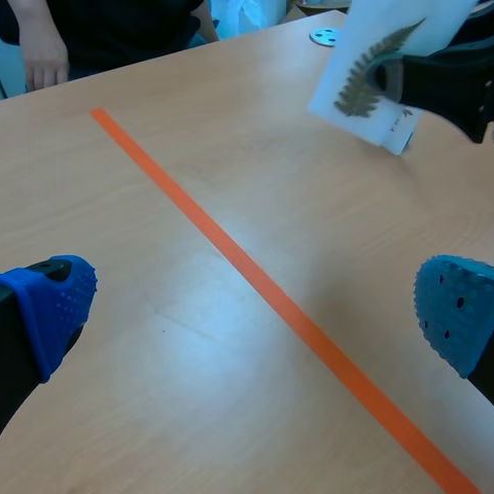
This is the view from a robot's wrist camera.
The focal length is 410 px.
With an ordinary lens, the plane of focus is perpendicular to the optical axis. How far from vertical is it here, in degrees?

49°

